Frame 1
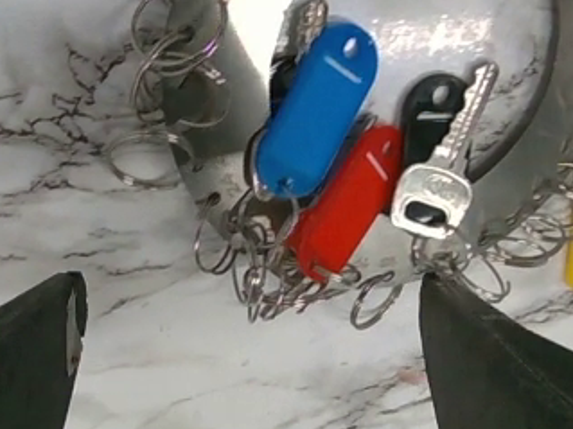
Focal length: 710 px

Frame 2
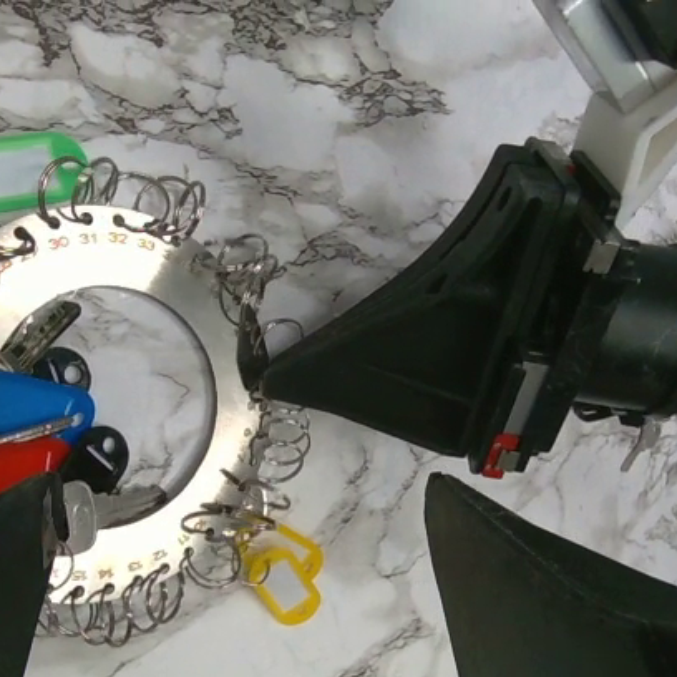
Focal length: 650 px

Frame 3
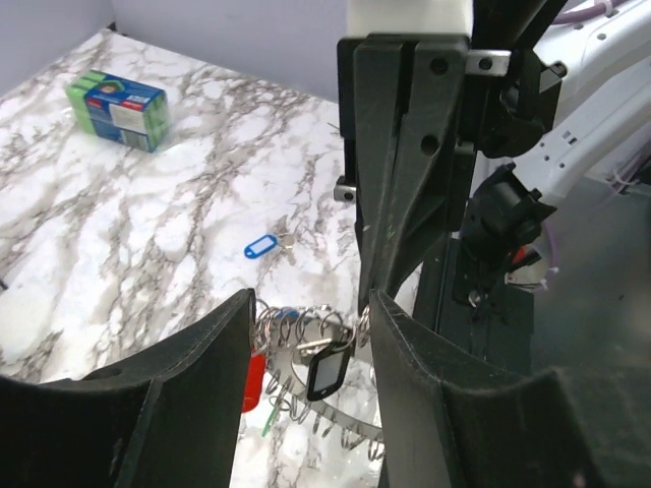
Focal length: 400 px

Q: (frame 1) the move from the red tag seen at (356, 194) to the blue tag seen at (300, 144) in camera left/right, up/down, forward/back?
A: Left by 1.6 centimeters, up by 1.3 centimeters and back by 1.2 centimeters
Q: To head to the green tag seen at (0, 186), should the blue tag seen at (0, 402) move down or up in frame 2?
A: Up
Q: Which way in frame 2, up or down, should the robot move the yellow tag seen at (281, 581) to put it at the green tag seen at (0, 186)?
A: Up
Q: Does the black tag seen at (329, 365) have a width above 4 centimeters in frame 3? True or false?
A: False
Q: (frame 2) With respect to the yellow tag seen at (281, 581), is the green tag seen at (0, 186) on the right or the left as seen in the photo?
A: Left
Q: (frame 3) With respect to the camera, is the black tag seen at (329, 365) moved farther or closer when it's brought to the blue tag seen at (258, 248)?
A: Farther
